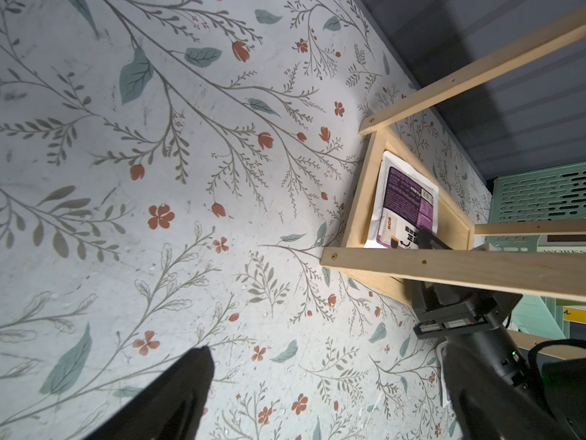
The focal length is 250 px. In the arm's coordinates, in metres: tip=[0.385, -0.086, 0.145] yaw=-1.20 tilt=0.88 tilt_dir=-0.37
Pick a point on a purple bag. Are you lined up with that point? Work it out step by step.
Purple bag: pixel (407, 202)
Where the gripper would land if lowered straight down: (221, 308)
Error right in the image: about 0.203 m
Error up in the image: about 0.098 m
Image right, in the arm's axes = (cos(yaw), sin(yaw)) = (cos(-1.20), sin(-1.20)) = (0.362, -0.932)
Image up, in the arm's axes = (-sin(yaw), cos(yaw)) = (0.932, 0.362)
Move = error right * image right + error up * image up = 0.203 * (0.362, -0.932) + 0.098 * (0.932, 0.362) = (0.165, -0.154) m
Goal = tip + move = (0.385, -0.086) + (0.165, -0.154) = (0.550, -0.240) m
Distance to move = sqrt(0.165^2 + (-0.154)^2) = 0.226 m
Lined up (within 0.02 m)? 0.226 >= 0.02, so no
